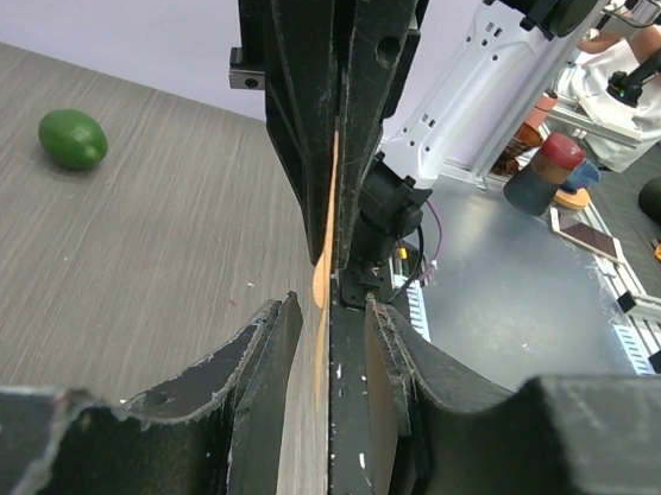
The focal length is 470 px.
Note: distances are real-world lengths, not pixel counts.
d(the spot at pixel (495, 131), the spot at pixel (532, 78)) - 0.11 metres
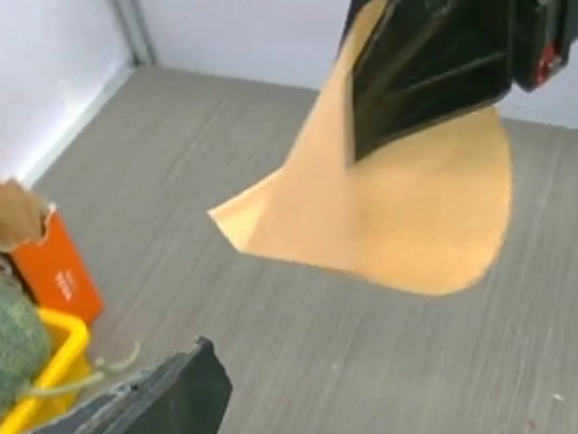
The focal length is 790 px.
d(the spot at pixel (1, 270), the spot at pixel (47, 346)) - 0.09 metres
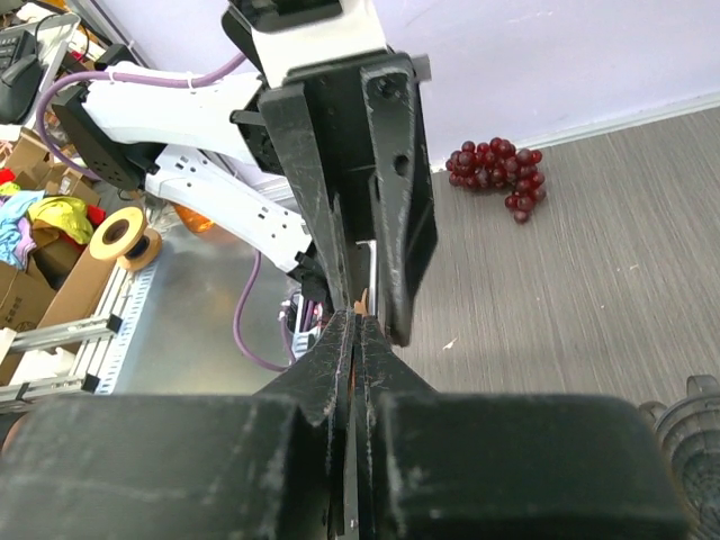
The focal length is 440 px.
d(the spot at pixel (432, 378), the spot at pixel (307, 182)) - 0.41 metres
